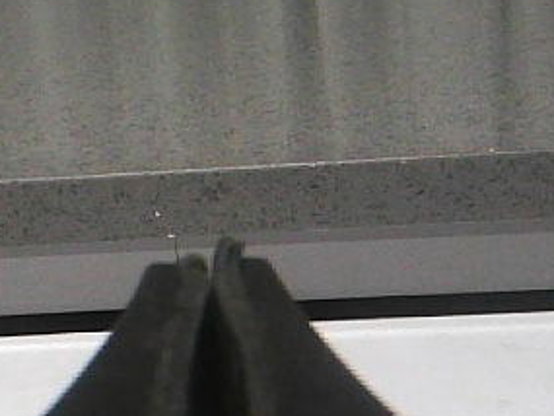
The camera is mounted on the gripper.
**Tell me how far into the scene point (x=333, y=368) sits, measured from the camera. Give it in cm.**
9

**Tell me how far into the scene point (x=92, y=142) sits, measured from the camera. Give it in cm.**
58

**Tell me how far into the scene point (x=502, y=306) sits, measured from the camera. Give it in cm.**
56

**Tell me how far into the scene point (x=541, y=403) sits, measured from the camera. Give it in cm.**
48

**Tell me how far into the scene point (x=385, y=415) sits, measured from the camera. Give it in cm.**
9

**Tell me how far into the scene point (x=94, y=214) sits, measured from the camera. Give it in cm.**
53

